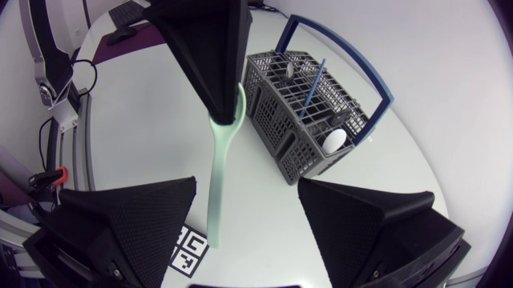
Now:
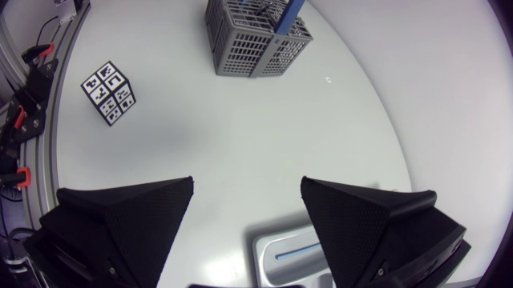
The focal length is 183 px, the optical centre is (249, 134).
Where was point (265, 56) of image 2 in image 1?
[334, 160]
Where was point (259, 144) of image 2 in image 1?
hidden
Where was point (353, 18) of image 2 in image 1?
[368, 52]
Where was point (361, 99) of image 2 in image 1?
[396, 143]
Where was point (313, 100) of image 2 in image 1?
[365, 171]
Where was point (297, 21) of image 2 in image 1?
[354, 108]
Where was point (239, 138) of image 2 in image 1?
hidden
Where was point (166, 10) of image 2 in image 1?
[191, 100]
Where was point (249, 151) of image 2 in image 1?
hidden
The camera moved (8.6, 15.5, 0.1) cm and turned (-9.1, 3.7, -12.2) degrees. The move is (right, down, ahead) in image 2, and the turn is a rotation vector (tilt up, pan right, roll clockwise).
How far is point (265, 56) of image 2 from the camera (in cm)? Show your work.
Match in image 1: (334, 160)
Lens distortion: too large to triangulate
Estimated depth ≈ 28.3 cm
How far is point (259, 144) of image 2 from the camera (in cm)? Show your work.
Match in image 1: hidden, so can't triangulate
Estimated depth ≈ 29.7 cm
